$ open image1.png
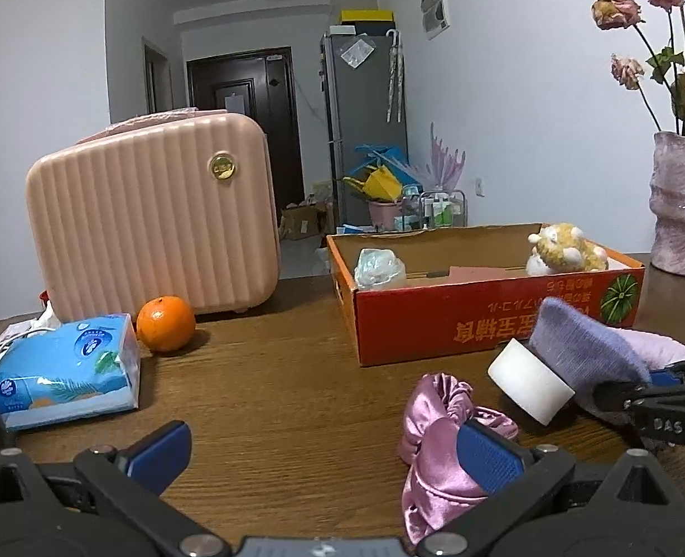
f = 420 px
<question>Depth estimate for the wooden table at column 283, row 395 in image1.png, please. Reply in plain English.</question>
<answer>The distance from the camera to the wooden table at column 283, row 395 in image1.png is 32.3cm.</answer>
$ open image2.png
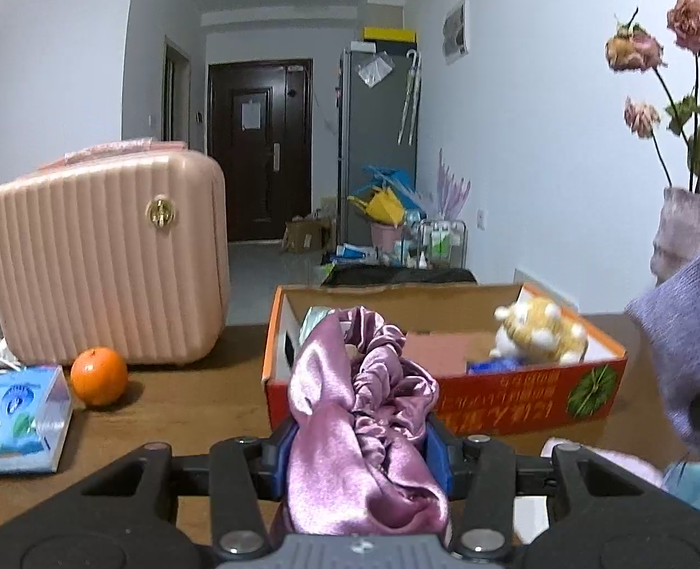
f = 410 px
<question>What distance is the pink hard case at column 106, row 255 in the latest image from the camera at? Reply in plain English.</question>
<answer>Measured from the camera, the pink hard case at column 106, row 255 in the latest image is 37.6cm away.</answer>
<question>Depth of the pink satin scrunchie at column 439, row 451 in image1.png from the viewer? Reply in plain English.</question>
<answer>The pink satin scrunchie at column 439, row 451 in image1.png lies at roughly 18.4cm from the camera.</answer>
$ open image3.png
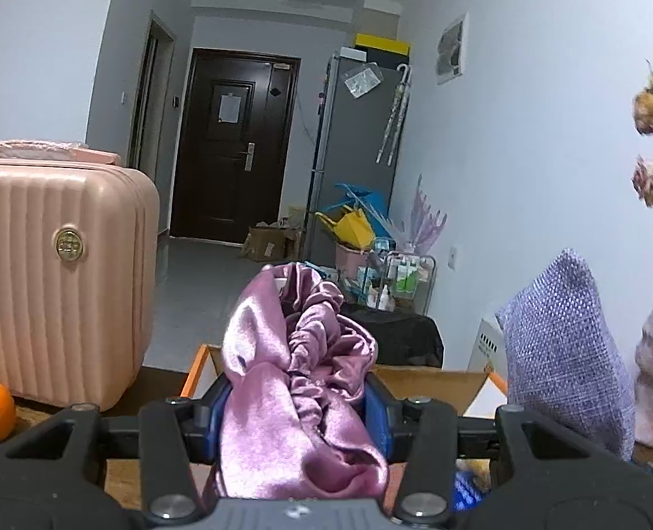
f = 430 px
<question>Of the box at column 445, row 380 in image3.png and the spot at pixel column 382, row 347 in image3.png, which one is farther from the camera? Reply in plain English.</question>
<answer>Checking the spot at pixel column 382, row 347 in image3.png against the box at column 445, row 380 in image3.png, the farther from the camera turns out to be the spot at pixel column 382, row 347 in image3.png.</answer>
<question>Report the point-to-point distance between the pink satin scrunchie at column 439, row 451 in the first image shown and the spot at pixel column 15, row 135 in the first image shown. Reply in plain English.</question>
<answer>The vector from the pink satin scrunchie at column 439, row 451 in the first image shown to the spot at pixel column 15, row 135 in the first image shown has a length of 313.5cm.</answer>
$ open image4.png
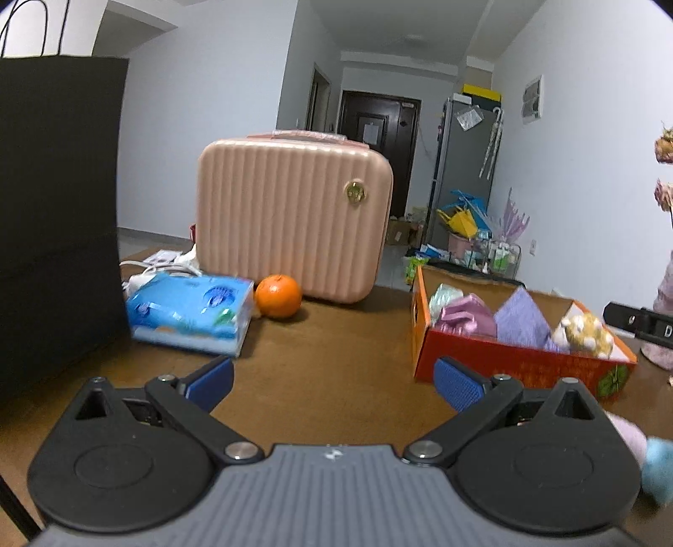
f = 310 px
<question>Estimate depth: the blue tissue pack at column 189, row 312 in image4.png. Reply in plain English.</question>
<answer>The camera is separated from the blue tissue pack at column 189, row 312 in image4.png by 30.9cm.</answer>
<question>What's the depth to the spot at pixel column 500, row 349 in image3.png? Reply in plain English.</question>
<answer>The distance between the lens and the spot at pixel column 500, row 349 in image3.png is 127.9cm.</answer>
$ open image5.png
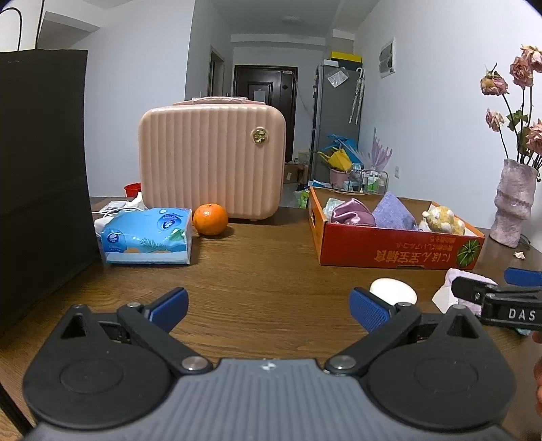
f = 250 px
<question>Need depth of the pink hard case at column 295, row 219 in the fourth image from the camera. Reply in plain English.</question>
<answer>From the lens, the pink hard case at column 295, row 219 in the fourth image is about 44.0cm away.</answer>
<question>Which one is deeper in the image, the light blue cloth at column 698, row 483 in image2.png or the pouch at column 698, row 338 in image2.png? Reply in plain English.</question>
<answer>Between the pouch at column 698, row 338 in image2.png and the light blue cloth at column 698, row 483 in image2.png, the object deeper in the scene is the light blue cloth.</answer>
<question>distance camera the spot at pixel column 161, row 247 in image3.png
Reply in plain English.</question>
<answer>The spot at pixel column 161, row 247 in image3.png is at a depth of 403.8cm.</answer>
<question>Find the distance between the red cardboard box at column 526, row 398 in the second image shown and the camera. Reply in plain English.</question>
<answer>The photo places the red cardboard box at column 526, row 398 in the second image shown at a depth of 31.3cm.</answer>
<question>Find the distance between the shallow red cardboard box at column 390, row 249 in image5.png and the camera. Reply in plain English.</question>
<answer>From the lens, the shallow red cardboard box at column 390, row 249 in image5.png is about 35.9cm away.</answer>
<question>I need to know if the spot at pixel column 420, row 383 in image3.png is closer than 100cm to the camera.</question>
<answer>yes</answer>
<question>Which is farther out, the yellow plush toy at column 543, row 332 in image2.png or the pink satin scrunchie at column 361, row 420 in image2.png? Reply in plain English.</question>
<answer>Of the pair the yellow plush toy at column 543, row 332 in image2.png and the pink satin scrunchie at column 361, row 420 in image2.png, the one farther out is the yellow plush toy.</answer>
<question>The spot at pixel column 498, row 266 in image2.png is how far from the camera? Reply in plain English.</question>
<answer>The camera sees the spot at pixel column 498, row 266 in image2.png at a depth of 165.9cm.</answer>
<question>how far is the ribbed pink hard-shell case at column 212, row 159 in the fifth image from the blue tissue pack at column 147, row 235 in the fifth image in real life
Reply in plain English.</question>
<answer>The vector from the blue tissue pack at column 147, row 235 in the fifth image to the ribbed pink hard-shell case at column 212, row 159 in the fifth image has a length of 20.6cm.</answer>
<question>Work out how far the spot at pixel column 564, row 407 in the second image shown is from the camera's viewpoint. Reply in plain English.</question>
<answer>The spot at pixel column 564, row 407 in the second image shown has a depth from the camera of 32.3cm.</answer>
